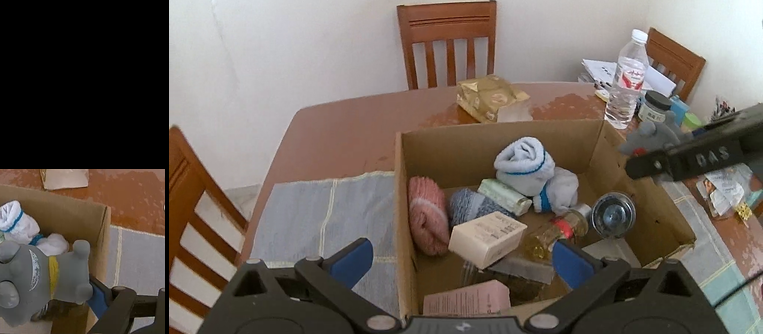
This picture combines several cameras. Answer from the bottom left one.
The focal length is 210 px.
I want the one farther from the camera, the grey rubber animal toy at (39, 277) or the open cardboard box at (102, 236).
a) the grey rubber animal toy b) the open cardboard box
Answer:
b) the open cardboard box
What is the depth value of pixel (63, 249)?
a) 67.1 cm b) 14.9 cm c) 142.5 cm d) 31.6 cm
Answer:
d) 31.6 cm
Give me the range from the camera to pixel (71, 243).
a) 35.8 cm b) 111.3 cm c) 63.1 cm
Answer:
a) 35.8 cm
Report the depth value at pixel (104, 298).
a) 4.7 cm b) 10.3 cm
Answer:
b) 10.3 cm
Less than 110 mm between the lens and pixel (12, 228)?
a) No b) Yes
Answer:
a) No
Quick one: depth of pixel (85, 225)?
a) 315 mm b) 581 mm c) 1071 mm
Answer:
a) 315 mm
